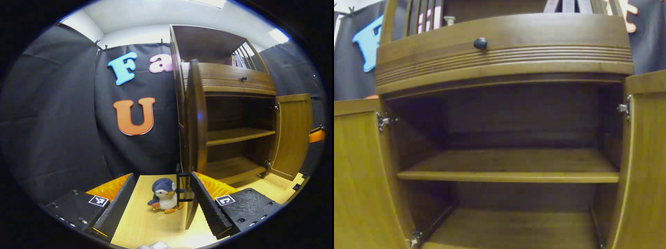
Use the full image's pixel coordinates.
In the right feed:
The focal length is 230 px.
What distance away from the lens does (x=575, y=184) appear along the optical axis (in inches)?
29.59

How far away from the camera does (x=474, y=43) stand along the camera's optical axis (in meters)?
0.41

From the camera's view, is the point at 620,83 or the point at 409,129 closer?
the point at 620,83

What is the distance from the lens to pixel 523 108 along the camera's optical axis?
0.78 metres

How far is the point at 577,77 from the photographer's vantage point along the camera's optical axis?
1.282ft

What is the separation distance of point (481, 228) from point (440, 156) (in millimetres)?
308

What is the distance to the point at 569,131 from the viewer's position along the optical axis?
75.5 cm

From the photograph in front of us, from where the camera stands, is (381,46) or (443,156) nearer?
(381,46)

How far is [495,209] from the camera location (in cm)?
80.7

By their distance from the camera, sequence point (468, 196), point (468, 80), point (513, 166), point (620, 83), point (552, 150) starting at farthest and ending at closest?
point (468, 196) → point (552, 150) → point (513, 166) → point (468, 80) → point (620, 83)

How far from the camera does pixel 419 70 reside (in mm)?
459

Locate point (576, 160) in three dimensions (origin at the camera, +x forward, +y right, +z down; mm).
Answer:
(531, 195, 100)

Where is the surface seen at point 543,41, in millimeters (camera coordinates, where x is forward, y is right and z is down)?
(398, 79, -184)

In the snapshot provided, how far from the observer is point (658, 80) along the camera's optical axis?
24.2 centimetres

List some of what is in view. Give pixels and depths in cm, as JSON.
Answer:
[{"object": "wooden shoe cabinet", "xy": [509, 55], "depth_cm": 41.5}, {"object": "dark knob", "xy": [480, 43], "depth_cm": 41.0}]

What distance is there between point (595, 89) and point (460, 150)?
524mm

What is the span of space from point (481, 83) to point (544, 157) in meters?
0.29

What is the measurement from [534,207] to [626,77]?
2.121 ft
